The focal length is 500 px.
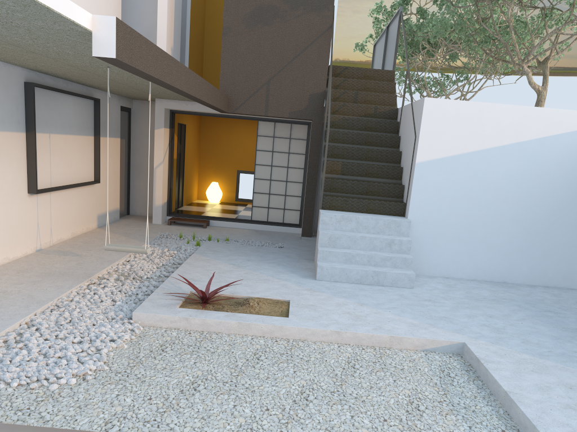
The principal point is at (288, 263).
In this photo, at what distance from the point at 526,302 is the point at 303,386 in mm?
3465

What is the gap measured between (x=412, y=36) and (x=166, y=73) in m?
11.7

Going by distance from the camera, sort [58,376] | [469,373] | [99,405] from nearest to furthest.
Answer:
[99,405]
[58,376]
[469,373]

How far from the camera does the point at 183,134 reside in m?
10.2

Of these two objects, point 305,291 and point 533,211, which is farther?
point 533,211

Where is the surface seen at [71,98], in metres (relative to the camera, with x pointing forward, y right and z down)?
(6.87, -2.99, -2.28)

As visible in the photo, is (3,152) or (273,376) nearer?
(273,376)

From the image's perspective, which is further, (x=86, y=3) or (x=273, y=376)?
(x=86, y=3)

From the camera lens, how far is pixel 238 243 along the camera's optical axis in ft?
26.1

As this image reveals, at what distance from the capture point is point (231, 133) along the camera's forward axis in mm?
11726

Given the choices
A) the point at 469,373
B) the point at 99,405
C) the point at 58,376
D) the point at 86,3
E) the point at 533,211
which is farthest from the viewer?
the point at 86,3

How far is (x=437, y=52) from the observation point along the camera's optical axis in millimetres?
14696

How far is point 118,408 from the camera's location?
9.83 ft

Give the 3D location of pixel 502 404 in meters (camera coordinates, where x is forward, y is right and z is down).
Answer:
(3.45, 1.49, 0.98)

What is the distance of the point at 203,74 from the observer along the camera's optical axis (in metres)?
11.4

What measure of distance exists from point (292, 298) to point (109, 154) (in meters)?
5.05

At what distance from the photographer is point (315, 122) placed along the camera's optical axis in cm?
827

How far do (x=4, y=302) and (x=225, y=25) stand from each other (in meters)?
5.68

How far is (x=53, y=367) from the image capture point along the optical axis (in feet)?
11.0

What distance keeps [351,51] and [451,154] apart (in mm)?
14879

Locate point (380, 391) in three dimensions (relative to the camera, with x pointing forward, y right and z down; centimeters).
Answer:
(349, 64, 91)

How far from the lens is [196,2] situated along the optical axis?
10257mm

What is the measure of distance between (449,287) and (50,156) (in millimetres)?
5340
